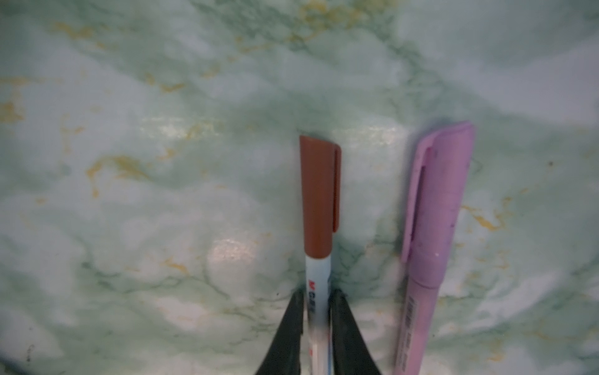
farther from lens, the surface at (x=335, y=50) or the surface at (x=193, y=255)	the surface at (x=193, y=255)
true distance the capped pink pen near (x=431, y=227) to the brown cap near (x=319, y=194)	4.3 cm
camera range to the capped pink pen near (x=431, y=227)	7.6 cm
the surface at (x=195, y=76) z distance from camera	6.8 cm
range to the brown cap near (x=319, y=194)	7.0 cm
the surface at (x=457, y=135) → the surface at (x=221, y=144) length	7.9 cm
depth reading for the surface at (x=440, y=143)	6.9 cm
